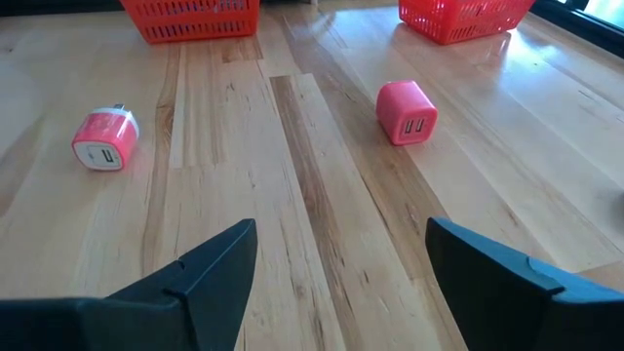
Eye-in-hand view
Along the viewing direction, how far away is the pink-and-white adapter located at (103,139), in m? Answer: That's 0.203 meters.
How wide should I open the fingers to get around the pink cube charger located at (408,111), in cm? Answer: About 4.1 centimeters, judging by the image.
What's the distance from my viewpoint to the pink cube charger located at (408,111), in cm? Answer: 22.6 centimeters or so.
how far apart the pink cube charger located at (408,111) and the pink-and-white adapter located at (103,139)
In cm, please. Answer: 20.5 centimeters or so.
